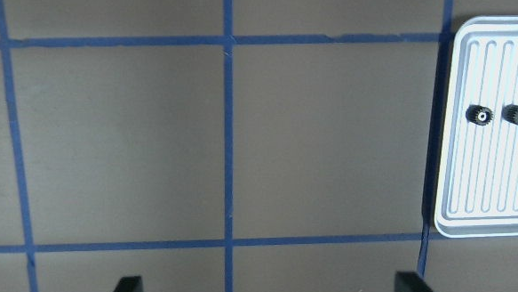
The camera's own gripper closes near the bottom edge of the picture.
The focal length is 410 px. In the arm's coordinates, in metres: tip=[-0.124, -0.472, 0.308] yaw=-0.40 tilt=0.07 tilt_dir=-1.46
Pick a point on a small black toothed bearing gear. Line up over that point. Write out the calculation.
Small black toothed bearing gear: pixel (479, 116)
Where the gripper would land: (237, 139)
Gap right in the picture ≈ 0.272 m
Gap up in the picture ≈ 0.021 m
Picture right, in the arm's axes = (cos(yaw), sin(yaw)) = (cos(-0.40), sin(-0.40)) = (0.921, -0.389)
Picture up, in the arm's axes = (-sin(yaw), cos(yaw)) = (0.389, 0.921)
Move = gap right · picture right + gap up · picture up = 0.272 · (0.921, -0.389) + 0.021 · (0.389, 0.921) = (0.259, -0.086) m
Goal = tip + move = (-0.124, -0.472) + (0.259, -0.086) = (0.135, -0.558) m
Distance to move = √(0.259² + (-0.086)²) = 0.273 m
Already lined up (within 0.02 m)? 0.273 ≥ 0.02, so no
